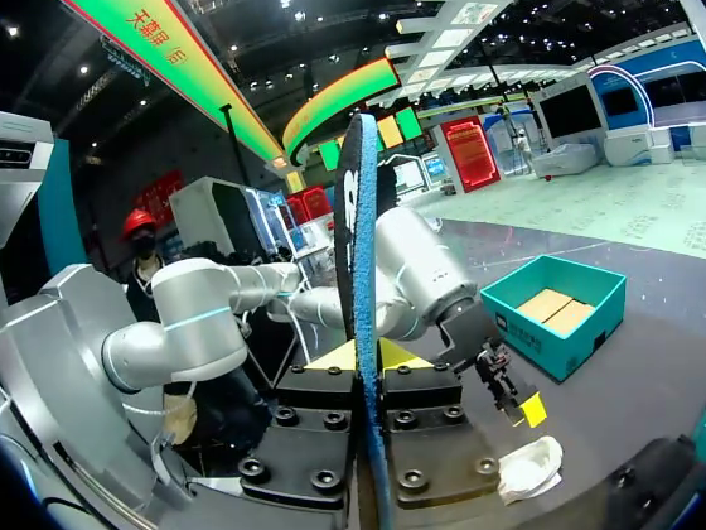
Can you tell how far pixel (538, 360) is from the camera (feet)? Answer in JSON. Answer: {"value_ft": 1.7}
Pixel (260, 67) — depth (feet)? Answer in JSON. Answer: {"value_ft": 19.6}
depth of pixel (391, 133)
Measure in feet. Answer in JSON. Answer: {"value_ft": 26.5}
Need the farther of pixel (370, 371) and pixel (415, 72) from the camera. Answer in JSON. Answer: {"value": "pixel (415, 72)"}
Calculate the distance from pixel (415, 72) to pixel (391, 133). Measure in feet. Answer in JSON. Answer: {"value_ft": 8.3}
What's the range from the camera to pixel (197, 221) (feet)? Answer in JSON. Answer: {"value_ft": 14.9}
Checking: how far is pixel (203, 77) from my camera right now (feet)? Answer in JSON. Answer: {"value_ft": 15.1}
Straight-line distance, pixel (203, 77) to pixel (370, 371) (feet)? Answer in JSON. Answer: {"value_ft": 24.3}
